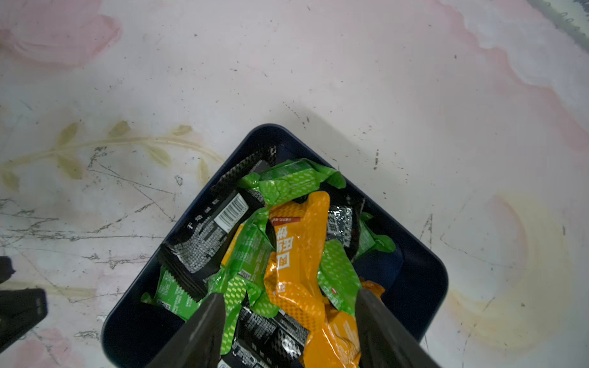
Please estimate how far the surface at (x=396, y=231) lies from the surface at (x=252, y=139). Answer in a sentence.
In the real scene, the surface at (x=396, y=231) and the surface at (x=252, y=139) are separated by 0.136 m, point to point.
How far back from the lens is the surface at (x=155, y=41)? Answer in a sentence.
From where the picture was taken, the surface at (x=155, y=41) is about 0.206 m away.
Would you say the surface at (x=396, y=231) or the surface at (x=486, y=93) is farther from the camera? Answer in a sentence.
For the surface at (x=396, y=231) versus the surface at (x=486, y=93), the deeper object is the surface at (x=486, y=93).
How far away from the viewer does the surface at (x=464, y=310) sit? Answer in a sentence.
The range from the camera to the surface at (x=464, y=310) is 0.228 m.
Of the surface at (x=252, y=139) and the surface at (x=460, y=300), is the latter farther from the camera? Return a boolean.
True
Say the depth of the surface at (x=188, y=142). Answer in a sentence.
The camera is separated from the surface at (x=188, y=142) by 0.204 m.
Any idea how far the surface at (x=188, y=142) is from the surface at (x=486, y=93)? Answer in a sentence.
The real-world distance between the surface at (x=188, y=142) and the surface at (x=486, y=93) is approximately 0.324 m.
